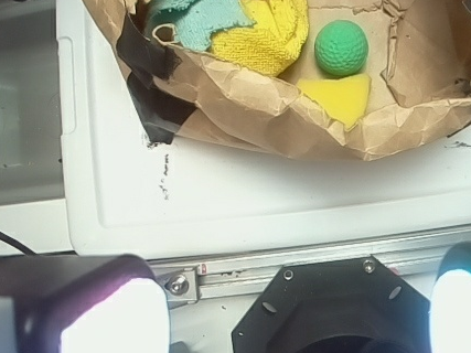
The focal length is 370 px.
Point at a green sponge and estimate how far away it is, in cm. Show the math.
Location: (342, 49)
Endpoints: (341, 20), (341, 76)
Size in pixels = 76 - 20 = 56 px
True size ~ 4.1 cm
Depth = focal length * true size / size in pixels = 370 * 4.1 / 56 = 27.1 cm
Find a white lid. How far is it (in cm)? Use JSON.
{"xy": [318, 199], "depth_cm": 27.8}
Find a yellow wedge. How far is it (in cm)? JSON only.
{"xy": [338, 98], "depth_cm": 26.0}
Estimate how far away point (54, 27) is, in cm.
31.2
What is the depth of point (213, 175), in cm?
28.2
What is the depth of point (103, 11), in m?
0.192
